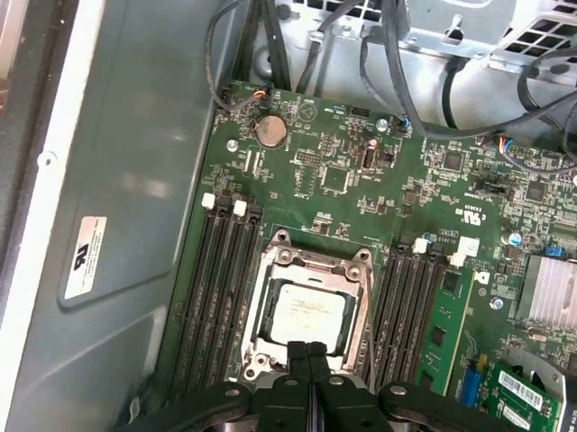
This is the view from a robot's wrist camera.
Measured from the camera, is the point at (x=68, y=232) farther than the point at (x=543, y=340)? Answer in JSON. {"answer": false}
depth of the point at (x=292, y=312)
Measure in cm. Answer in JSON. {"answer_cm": 23.0}
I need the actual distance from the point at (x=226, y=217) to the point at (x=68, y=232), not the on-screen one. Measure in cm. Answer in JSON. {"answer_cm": 12.2}
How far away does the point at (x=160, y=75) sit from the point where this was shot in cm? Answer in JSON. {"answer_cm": 15.6}
